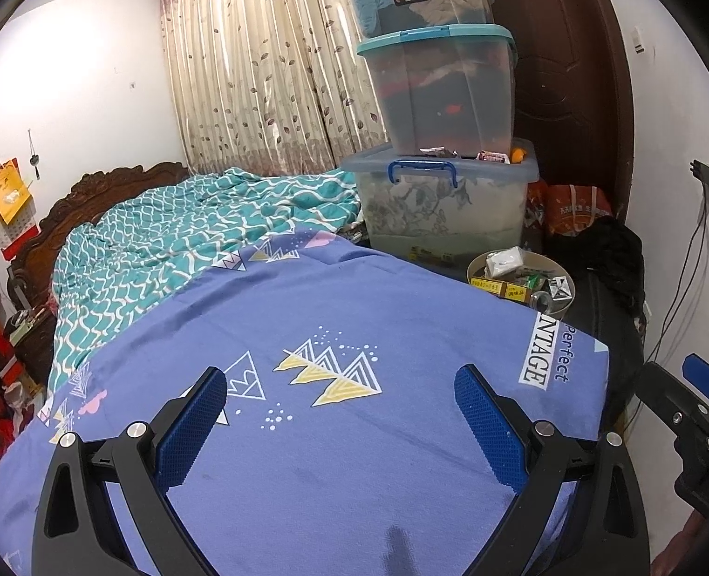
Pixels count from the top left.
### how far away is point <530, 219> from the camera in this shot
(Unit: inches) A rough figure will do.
41 in

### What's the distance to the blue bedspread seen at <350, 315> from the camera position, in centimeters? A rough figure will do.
42 cm

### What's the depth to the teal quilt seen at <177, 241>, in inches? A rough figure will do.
38 in

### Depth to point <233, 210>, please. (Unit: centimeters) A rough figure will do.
116 cm

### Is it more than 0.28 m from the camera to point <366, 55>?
yes

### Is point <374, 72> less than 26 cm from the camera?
no

